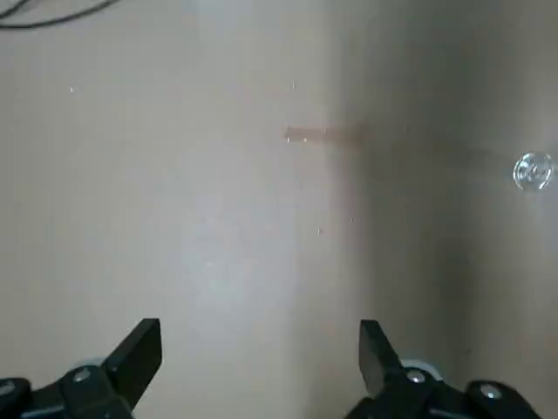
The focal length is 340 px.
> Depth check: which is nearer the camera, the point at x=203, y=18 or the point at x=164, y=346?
The point at x=203, y=18.
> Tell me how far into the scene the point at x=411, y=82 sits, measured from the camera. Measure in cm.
51.6 cm.
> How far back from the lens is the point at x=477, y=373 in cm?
59.0 cm.
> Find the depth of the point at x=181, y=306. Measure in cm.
59.2 cm.
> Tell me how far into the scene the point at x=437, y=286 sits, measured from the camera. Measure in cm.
56.8 cm.
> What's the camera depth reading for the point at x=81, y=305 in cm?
60.0 cm.
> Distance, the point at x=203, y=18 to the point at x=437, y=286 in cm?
57.1 cm.
